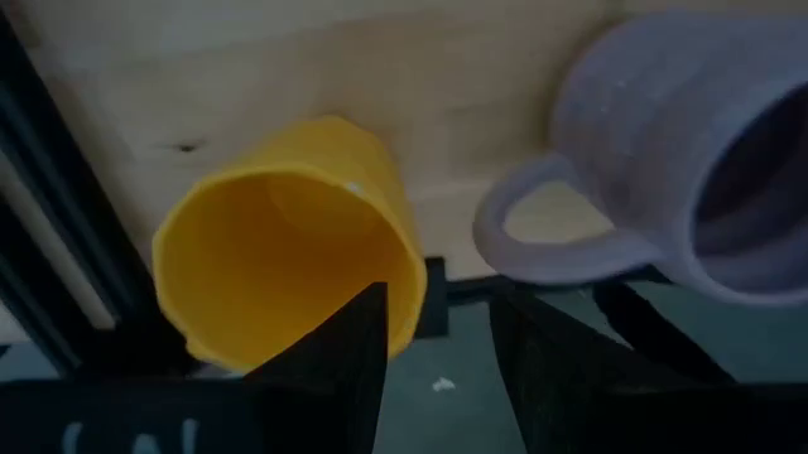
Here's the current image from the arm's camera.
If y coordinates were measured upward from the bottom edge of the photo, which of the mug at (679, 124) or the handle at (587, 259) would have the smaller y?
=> The handle
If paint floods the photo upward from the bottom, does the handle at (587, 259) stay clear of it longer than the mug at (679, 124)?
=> No
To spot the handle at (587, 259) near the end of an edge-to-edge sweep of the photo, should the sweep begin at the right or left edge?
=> Left
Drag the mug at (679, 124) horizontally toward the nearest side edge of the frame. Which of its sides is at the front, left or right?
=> Right
